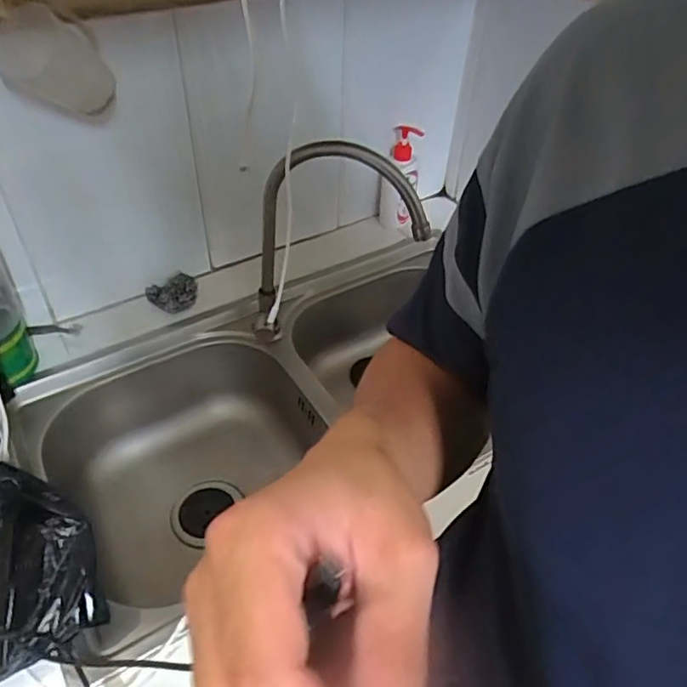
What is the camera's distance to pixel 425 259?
99.4cm

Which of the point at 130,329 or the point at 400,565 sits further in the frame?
the point at 130,329

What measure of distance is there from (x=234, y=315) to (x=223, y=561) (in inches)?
29.13

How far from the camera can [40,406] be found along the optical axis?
78.3 cm

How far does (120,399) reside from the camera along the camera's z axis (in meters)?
0.85

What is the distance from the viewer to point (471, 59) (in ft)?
3.14

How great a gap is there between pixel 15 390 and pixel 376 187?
64.1cm

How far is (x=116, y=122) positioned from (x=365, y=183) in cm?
39.6

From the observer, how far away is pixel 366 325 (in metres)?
1.00

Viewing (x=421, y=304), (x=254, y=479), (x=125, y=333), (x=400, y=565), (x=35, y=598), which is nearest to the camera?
(x=400, y=565)

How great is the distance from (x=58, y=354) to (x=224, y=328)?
226mm

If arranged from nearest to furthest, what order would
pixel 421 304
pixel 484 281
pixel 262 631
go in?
pixel 262 631 → pixel 484 281 → pixel 421 304

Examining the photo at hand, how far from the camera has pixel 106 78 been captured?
24.37 inches

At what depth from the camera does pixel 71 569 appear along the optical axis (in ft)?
1.87

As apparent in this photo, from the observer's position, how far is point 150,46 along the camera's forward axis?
2.202 ft

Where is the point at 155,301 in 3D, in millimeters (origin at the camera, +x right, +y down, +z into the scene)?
(-274, -61, 874)

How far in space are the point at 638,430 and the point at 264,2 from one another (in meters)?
0.62

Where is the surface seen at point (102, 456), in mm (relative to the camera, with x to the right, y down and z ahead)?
(-345, 161, 858)

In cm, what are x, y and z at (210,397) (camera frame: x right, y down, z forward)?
(-20.5, 8.3, 92.5)

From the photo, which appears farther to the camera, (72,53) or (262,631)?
(72,53)

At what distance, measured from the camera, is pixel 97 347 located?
83.3cm

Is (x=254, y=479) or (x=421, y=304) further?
(x=254, y=479)

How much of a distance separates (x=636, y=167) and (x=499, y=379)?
0.12 metres
